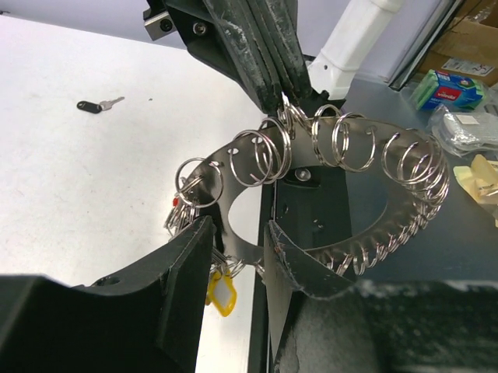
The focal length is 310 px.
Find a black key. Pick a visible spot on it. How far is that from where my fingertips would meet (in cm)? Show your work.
Where the fingertips would meet: at (237, 225), depth: about 14.9 cm
Black key: at (92, 108), depth: about 57.9 cm
Forward = object depth - fingertip depth = 57.9 - 14.9 = 43.0 cm
Right of the fingertips: about -29.1 cm
Down from the fingertips: about -17.3 cm
Total distance = sqrt(forward^2 + right^2 + down^2) = sqrt(43.0^2 + (-29.1)^2 + (-17.3)^2) = 54.7 cm
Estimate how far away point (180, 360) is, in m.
0.084
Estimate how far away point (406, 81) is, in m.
0.758
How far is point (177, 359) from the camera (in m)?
0.081
